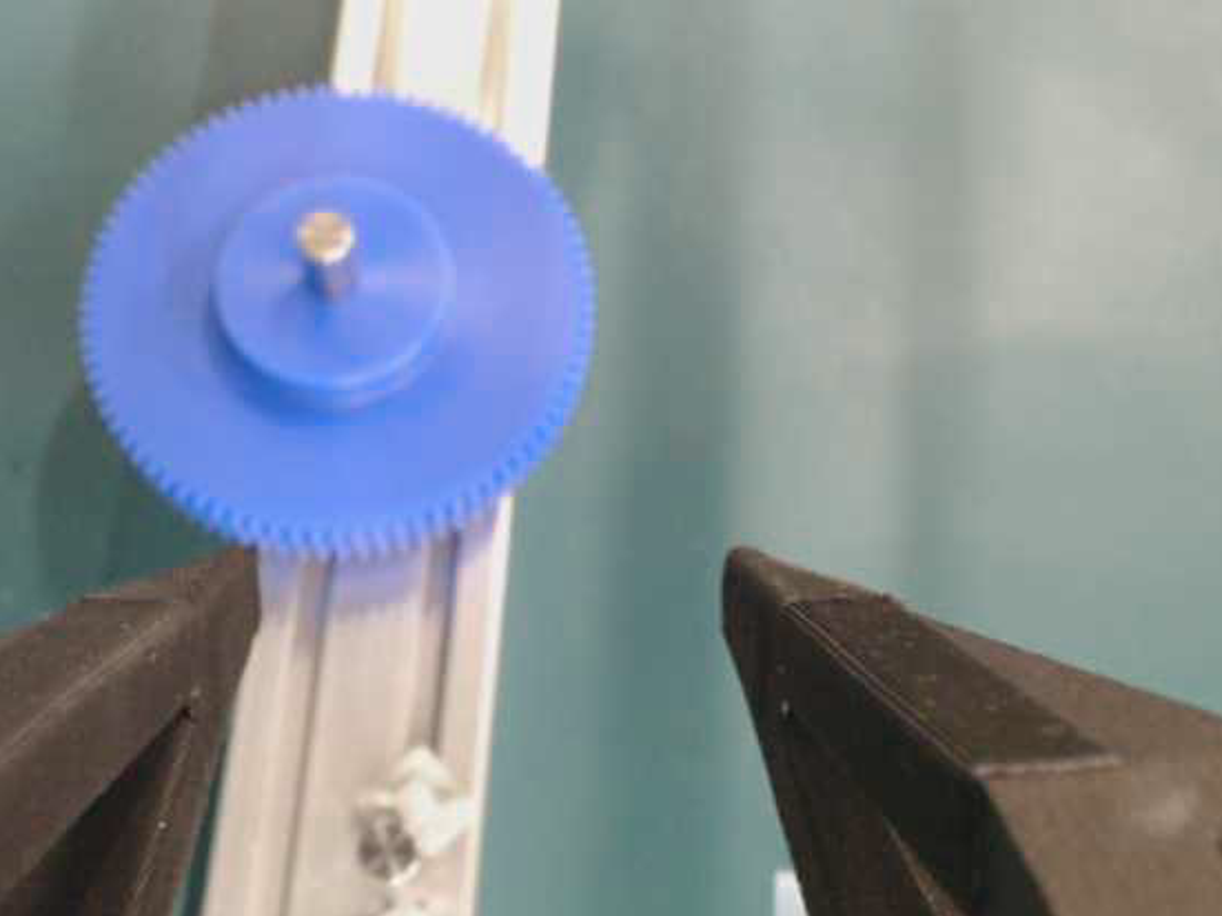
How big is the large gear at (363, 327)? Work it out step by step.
Actual span ≈ 12.6 cm
Edge pixels: (86, 288), (586, 359)
Span in the image = √((586 − 86)² + (359 − 288)²) = 505 px
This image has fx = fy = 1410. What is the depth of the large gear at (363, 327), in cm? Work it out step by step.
Distance = focal length × actual span / span in the image = 1410 × 12.6 / 505 = 35.2 cm
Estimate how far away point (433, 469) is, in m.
0.342
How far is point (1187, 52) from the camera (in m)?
0.467
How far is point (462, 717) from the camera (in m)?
0.347
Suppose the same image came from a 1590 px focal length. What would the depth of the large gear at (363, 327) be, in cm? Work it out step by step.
Distance = focal length × actual span / span in the image = 1590 × 12.6 / 505 = 39.7 cm
